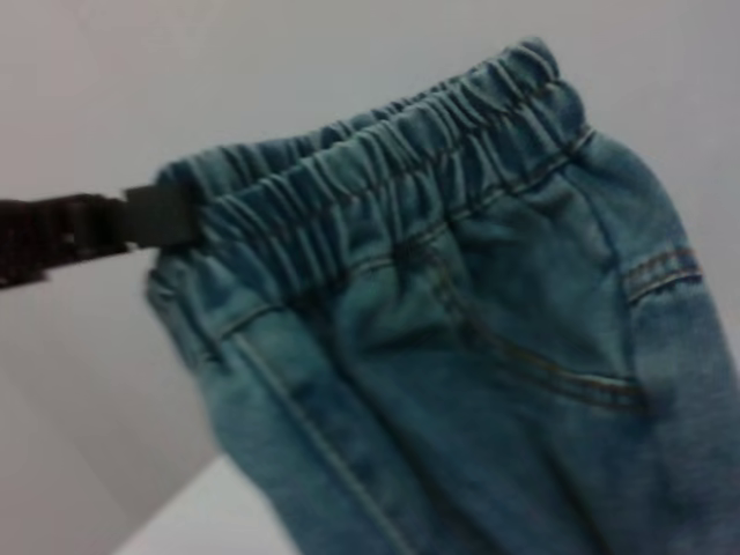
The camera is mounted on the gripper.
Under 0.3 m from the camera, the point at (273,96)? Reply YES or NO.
NO
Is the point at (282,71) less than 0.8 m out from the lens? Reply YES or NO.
YES
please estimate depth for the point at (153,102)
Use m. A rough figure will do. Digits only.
0.54
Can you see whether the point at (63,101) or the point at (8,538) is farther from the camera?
point at (8,538)
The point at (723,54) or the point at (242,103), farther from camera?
point at (242,103)
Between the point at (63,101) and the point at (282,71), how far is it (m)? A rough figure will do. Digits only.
0.22
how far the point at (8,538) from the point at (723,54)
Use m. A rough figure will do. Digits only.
0.85
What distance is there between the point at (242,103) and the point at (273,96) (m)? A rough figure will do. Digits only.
0.03
